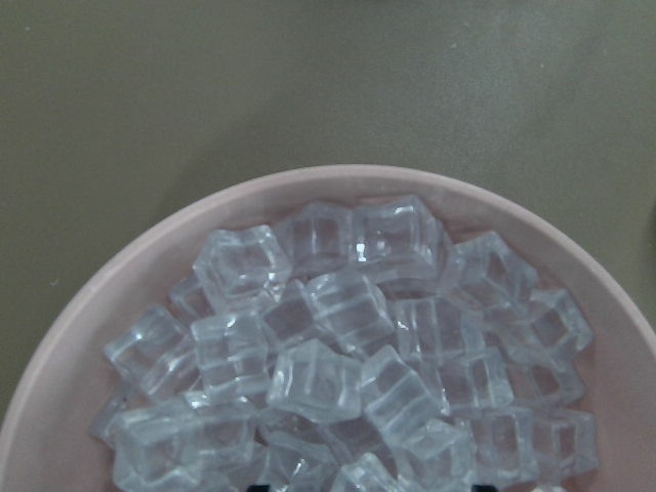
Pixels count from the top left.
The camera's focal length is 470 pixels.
measured depth of the cubes seen at x=338, y=358: 16 centimetres
point x=219, y=381 observed depth: 16 centimetres
point x=473, y=200 depth (from camera): 15 centimetres
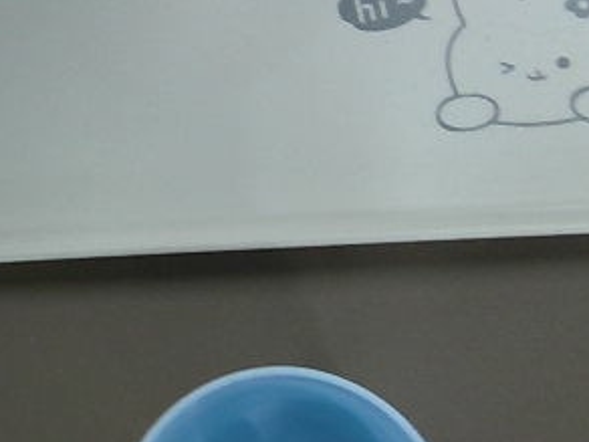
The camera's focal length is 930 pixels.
measured depth of point x=19, y=321: 30 centimetres
point x=232, y=192 observed depth: 30 centimetres
point x=567, y=400 depth (from camera): 29 centimetres
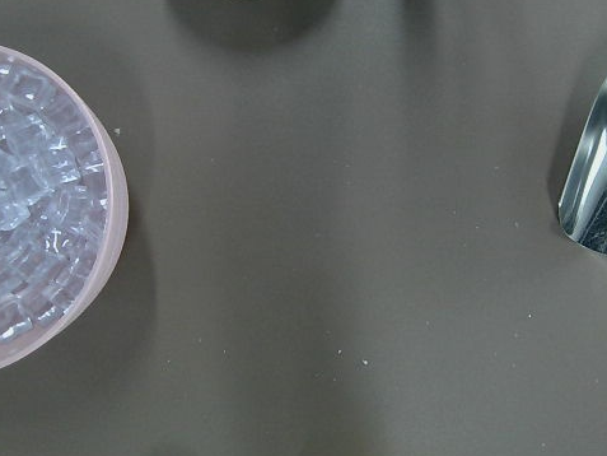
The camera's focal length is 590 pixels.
measured depth of the pink bowl seen at x=111, y=210: 35 centimetres
point x=337, y=319 observed depth: 42 centimetres
point x=396, y=299 depth (from camera): 41 centimetres
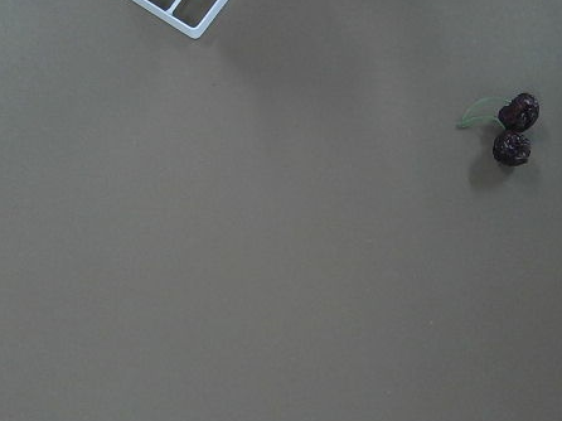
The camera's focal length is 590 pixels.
measured depth of point x=256, y=383: 39 centimetres
point x=512, y=353 observed depth: 41 centimetres
point x=551, y=159 depth (from camera): 44 centimetres
